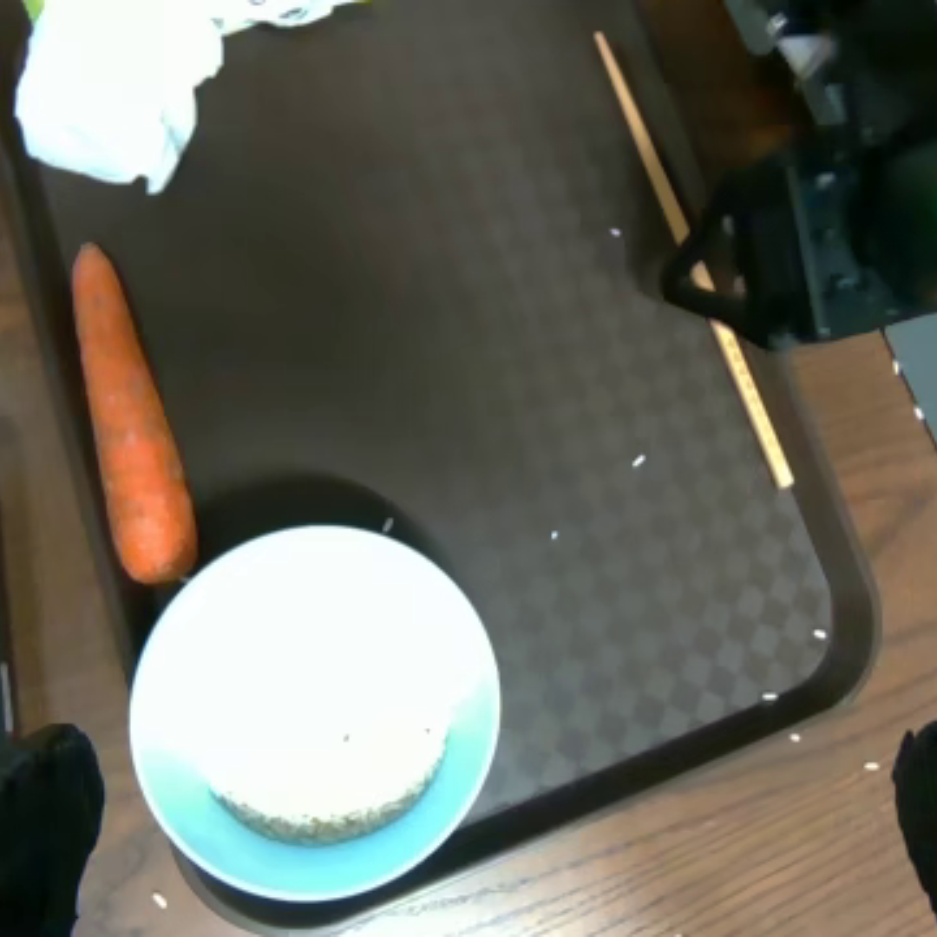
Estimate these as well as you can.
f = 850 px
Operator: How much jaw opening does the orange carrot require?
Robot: 1.0 inches
